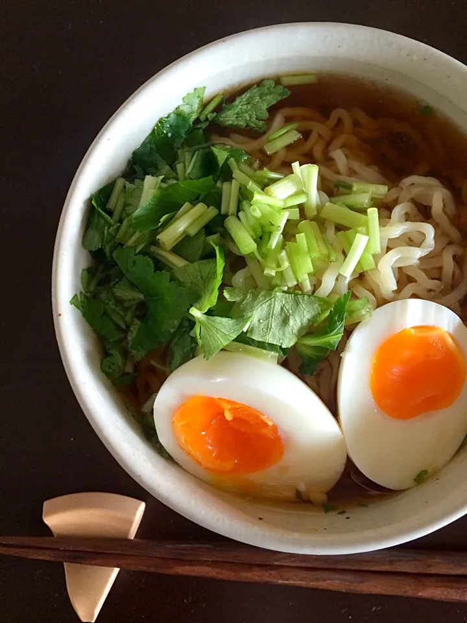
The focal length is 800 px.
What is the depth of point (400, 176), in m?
0.26
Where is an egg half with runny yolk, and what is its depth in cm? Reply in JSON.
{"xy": [248, 427], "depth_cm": 23.2}
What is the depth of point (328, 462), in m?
0.23
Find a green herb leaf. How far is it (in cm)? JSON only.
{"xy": [156, 299], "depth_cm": 23.0}
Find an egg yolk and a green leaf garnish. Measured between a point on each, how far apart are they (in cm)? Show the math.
Egg yolk: pixel (226, 435), depth ≈ 23.5 cm
Green leaf garnish: pixel (323, 337), depth ≈ 22.6 cm
Difference across the image ≈ 4.0 cm
Depth difference = 23.5 - 22.6 = 0.9 cm
Total distance = sqrt(difference across the image^2 + depth difference^2) = sqrt(4.0^2 + 0.9^2) = 4.1 cm
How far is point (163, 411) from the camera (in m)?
0.23
